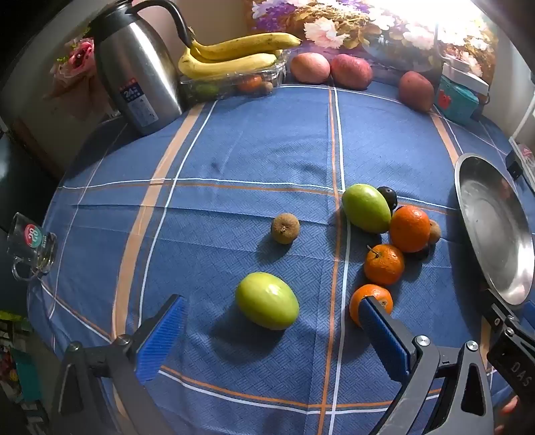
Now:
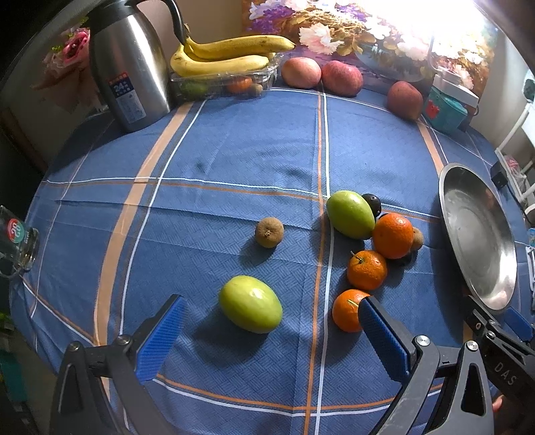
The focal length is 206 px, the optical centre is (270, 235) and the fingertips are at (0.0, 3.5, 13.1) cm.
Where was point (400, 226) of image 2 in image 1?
[416, 219]
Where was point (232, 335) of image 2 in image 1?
[249, 332]
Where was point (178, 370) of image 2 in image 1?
[195, 367]
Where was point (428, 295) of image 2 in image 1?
[446, 290]
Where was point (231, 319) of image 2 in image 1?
[248, 316]
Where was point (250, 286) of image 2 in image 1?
[267, 283]
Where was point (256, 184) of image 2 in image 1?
[271, 181]
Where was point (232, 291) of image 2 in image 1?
[248, 288]
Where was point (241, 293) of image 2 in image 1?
[257, 289]
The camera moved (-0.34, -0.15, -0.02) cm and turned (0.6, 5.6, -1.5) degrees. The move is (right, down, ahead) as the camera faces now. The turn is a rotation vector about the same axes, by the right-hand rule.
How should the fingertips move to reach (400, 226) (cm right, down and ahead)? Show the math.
Same point in image 1: (416, 219)
Lens distortion: too large to triangulate
Depth by eye ≈ 14.6 cm
Right of the camera ≈ 10.8 cm
Down from the camera ≈ -0.7 cm
Offset = (right, down, depth) − fingertips = (10.8, -0.7, 14.6) − (0.0, 3.5, 13.1) = (10.8, -4.2, 1.5) cm
Between the fingers? no
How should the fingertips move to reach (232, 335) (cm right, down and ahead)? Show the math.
Same point in image 1: (249, 332)
Lens distortion: too large to triangulate
Depth by eye ≈ 15.9 cm
Right of the camera ≈ -3.2 cm
Down from the camera ≈ 8.5 cm
Offset = (right, down, depth) − fingertips = (-3.2, 8.5, 15.9) − (0.0, 3.5, 13.1) = (-3.2, 5.0, 2.8) cm
Between the fingers? no
